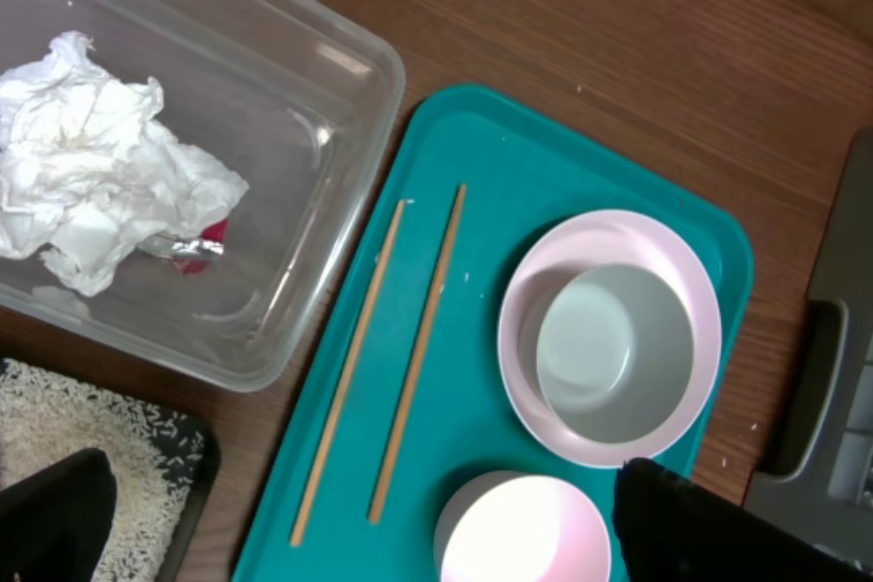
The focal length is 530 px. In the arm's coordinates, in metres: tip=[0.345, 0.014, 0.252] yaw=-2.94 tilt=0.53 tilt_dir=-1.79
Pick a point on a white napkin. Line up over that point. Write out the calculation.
White napkin: at (94, 183)
Where the gripper would land: (276, 355)
Offset right in the image ≈ -0.096 m
Offset up in the image ≈ 0.092 m
Image right, in the arm's axes = (cos(yaw), sin(yaw)) = (cos(-2.94), sin(-2.94)) = (-0.980, -0.200)
Image up, in the arm's axes = (-sin(yaw), cos(yaw)) = (0.200, -0.980)
Move = offset right × image right + offset up × image up = -0.096 × (-0.980, -0.200) + 0.092 × (0.200, -0.980) = (0.112, -0.071) m
Target = tip + move = (0.345, 0.014) + (0.112, -0.071) = (0.457, -0.057) m
Distance to move = √(0.112² + (-0.071)²) = 0.133 m
Lined up already (within 0.02 m)? 0.133 ≥ 0.02, so no
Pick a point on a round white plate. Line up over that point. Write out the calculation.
Round white plate: at (603, 236)
Where the gripper would land: (276, 355)
Offset right in the image ≈ 0.239 m
Offset up in the image ≈ 0.085 m
Image right, in the arm's axes = (cos(yaw), sin(yaw)) = (cos(-2.94), sin(-2.94)) = (-0.980, -0.200)
Image up, in the arm's axes = (-sin(yaw), cos(yaw)) = (0.200, -0.980)
Move = offset right × image right + offset up × image up = 0.239 × (-0.980, -0.200) + 0.085 × (0.200, -0.980) = (-0.217, -0.131) m
Target = tip + move = (0.345, 0.014) + (-0.217, -0.131) = (0.128, -0.117) m
Distance to move = √((-0.217)² + (-0.131)²) = 0.253 m
Lined up already (within 0.02 m)? 0.253 ≥ 0.02, so no
